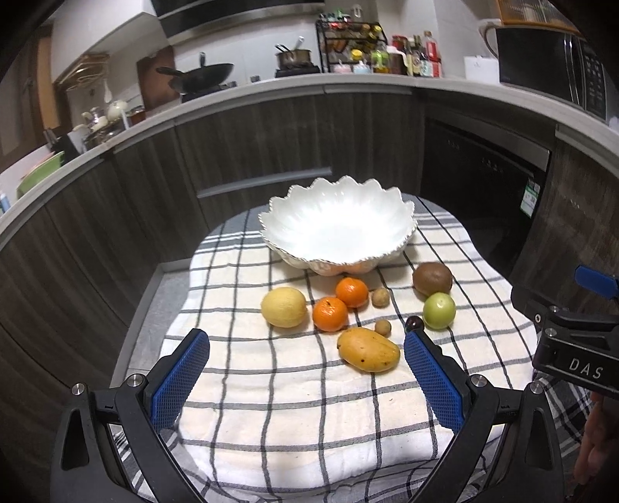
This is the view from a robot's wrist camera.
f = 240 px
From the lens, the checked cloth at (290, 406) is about 23.1 cm away.
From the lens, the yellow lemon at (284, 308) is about 29.2 cm away.
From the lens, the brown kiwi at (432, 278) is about 29.8 cm away.
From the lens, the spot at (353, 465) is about 17.1 cm away.
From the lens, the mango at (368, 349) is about 24.5 cm away.
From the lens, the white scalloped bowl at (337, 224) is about 48.4 cm away.
